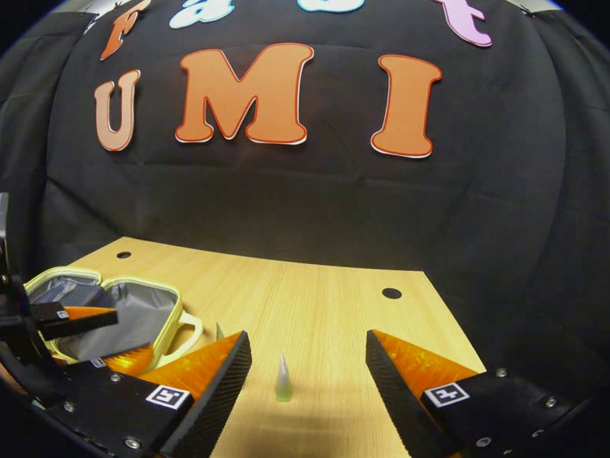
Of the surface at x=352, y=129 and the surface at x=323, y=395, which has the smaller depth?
the surface at x=323, y=395
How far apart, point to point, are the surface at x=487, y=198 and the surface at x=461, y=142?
0.184 m
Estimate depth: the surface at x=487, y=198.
0.550 m
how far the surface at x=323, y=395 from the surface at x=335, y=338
0.155 m
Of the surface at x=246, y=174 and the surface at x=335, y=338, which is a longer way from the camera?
the surface at x=246, y=174
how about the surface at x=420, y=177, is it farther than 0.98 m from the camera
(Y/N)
N
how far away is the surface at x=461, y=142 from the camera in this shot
0.497 m
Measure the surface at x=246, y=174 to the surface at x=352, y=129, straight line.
0.279 m
